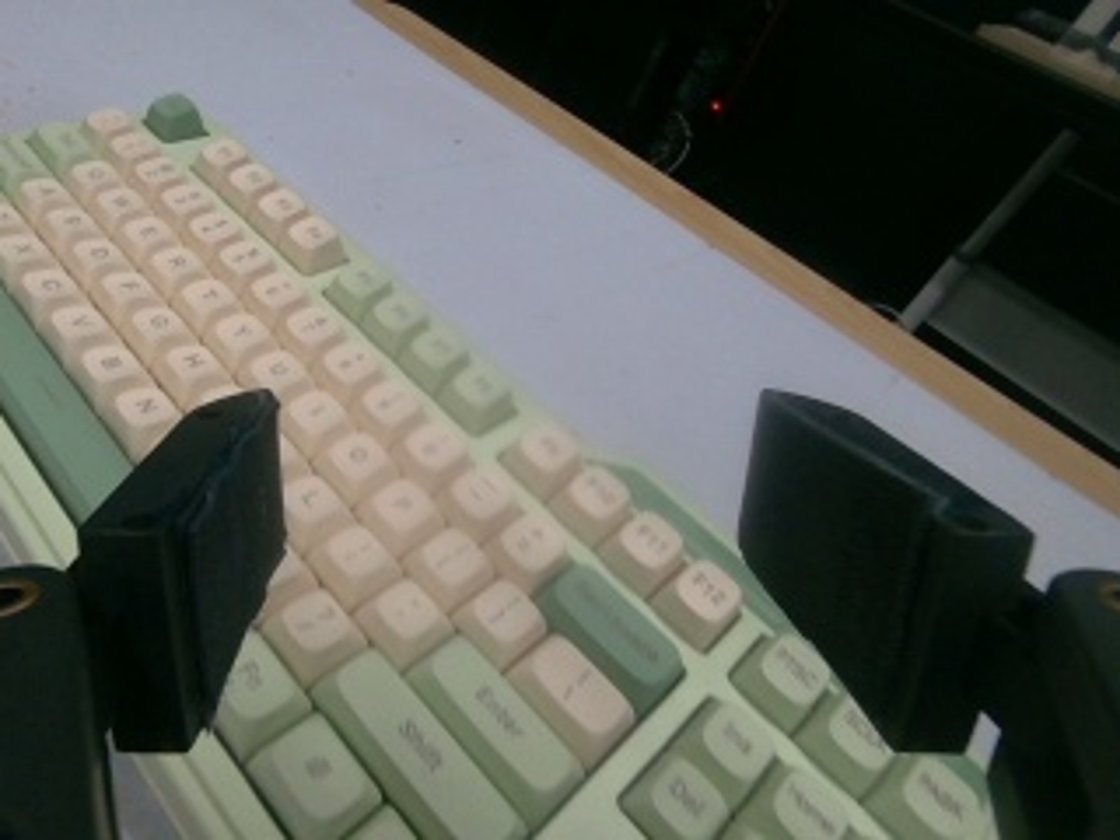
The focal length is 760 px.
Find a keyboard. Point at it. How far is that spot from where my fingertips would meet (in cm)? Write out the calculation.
Where the fingertips would meet: at (513, 464), depth: about 11.2 cm
Keyboard: at (530, 670), depth: about 17.2 cm
Ahead = object depth - fingertip depth = 17.2 - 11.2 = 6.0 cm
Right of the fingertips: about 0.9 cm
Down from the fingertips: about 5.0 cm
Total distance = sqrt(ahead^2 + right^2 + down^2) = sqrt(6.0^2 + 0.9^2 + 5.0^2) = 7.9 cm
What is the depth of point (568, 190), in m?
0.432
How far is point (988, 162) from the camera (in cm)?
135.4
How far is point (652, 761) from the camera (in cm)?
17.0
